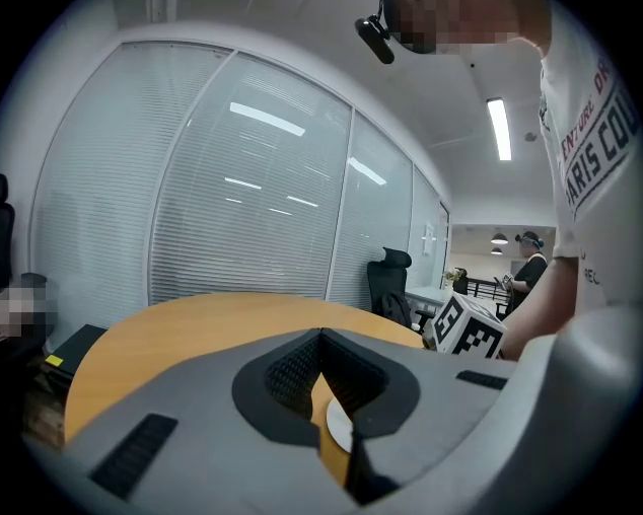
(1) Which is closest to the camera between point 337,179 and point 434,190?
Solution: point 337,179
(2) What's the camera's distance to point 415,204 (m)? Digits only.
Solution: 1.654
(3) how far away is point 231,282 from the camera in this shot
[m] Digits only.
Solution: 0.741
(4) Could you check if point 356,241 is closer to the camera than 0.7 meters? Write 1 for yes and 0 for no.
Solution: 0
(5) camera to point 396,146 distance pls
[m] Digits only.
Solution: 1.387
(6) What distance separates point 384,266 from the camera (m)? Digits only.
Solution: 1.198
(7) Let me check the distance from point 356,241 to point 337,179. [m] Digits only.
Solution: 0.479
